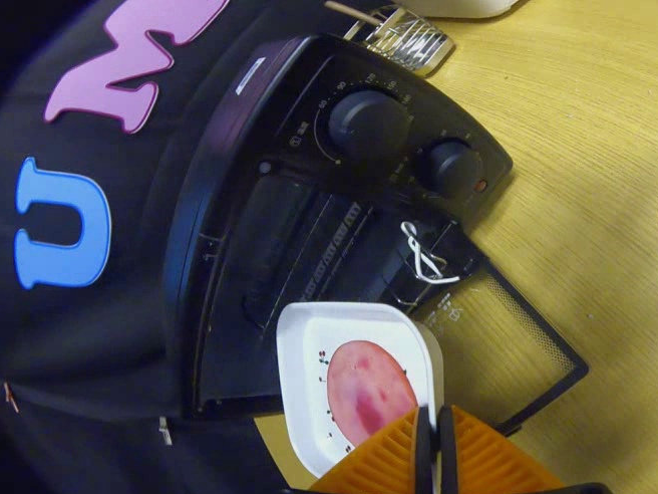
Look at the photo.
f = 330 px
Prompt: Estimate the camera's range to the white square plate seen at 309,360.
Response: 24.4 centimeters

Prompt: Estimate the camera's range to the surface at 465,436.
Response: 9.8 centimeters

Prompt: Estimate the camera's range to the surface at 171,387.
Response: 22.3 centimeters

